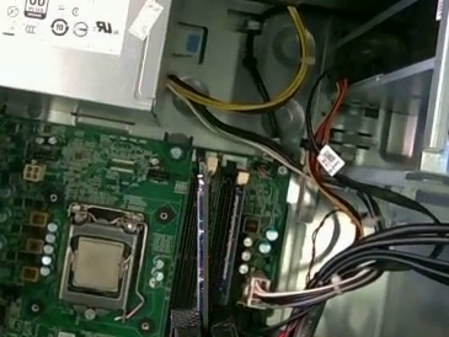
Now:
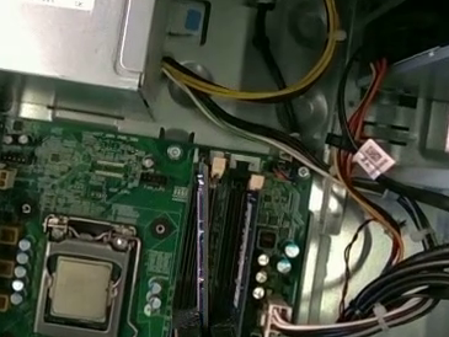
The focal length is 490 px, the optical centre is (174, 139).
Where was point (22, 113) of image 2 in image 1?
[50, 118]
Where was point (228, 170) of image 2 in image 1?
[220, 168]
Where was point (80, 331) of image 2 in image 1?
[96, 298]
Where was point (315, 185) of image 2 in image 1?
[292, 181]
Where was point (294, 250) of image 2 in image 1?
[274, 234]
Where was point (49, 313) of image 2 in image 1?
[72, 283]
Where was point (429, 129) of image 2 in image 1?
[389, 136]
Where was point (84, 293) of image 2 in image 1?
[100, 267]
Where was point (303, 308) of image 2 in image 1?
[281, 283]
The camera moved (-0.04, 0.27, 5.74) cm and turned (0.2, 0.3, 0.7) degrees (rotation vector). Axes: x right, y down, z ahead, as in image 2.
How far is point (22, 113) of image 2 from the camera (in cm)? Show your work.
Match in image 1: (50, 118)
Lens distortion: small
With the camera's turn undone = (50, 118) rotated by (-0.2, -0.3, -0.7) degrees = (47, 121)
Disparity in x = 47 - 22 = 25 px
Pixels from centre = 47 - 174 = -127 px
Depth = (focal length * move right - pixels from centre * move ahead) / disparity = (490 * (-0.04) - (-127) * 5.74) / 25 = (-19.6 - (-728.98)) / 25 = 709.38 / 25 = 28.4 cm
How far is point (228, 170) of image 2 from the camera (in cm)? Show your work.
Match in image 1: (220, 168)
Lens distortion: small
With the camera's turn undone = (220, 168) rotated by (-0.2, -0.3, -0.7) degrees = (218, 169)
Disparity in x = 218 - 228 = -10 px
Pixels from centre = 218 - 174 = 44 px
Depth = (focal length * move right - pixels from centre * move ahead) / disparity = (490 * (-0.04) - 44 * 5.74) / (-10) = (-19.6 - 252.56) / (-10) = -272.16 / (-10) = 27.2 cm
